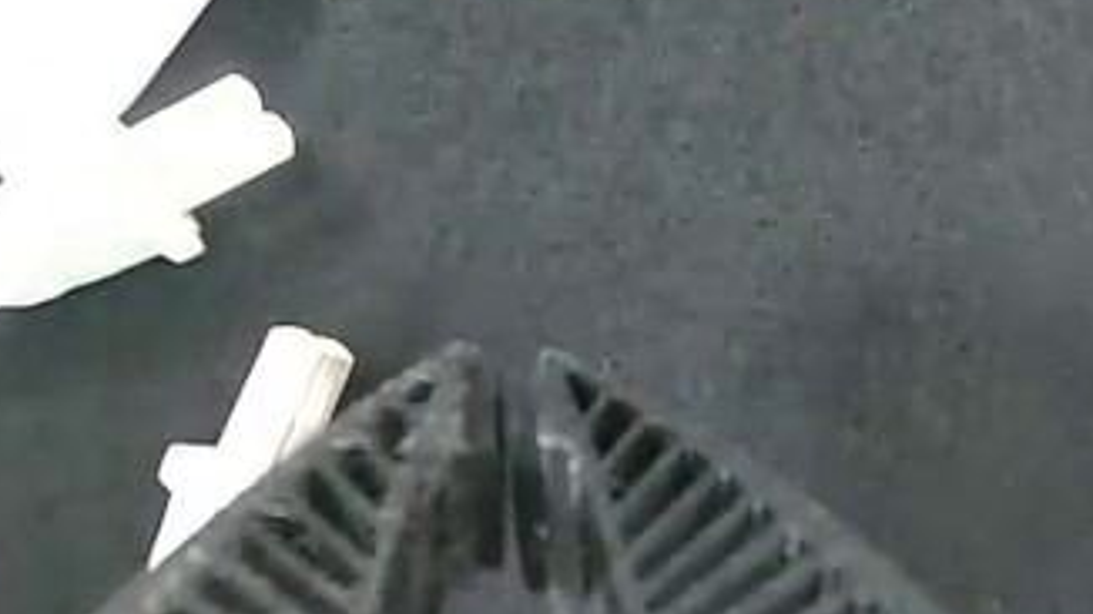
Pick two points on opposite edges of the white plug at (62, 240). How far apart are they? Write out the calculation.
Real size ~ 1.4 cm
Edge pixels: (34, 170), (80, 285)
Apparent size = sqrt((80 - 34)**2 + (285 - 170)**2) = 124 px
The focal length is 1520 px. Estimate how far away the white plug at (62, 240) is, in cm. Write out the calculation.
Distance from the camera = focal length * real size / apparent size = 1520 * 1.4 / 124 = 17.2 cm
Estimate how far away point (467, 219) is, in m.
0.18
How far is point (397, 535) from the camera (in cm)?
10.5
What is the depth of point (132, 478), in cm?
17.4
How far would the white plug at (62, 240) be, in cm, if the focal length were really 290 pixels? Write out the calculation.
Distance from the camera = focal length * real size / apparent size = 290 * 1.4 / 124 = 3.3 cm
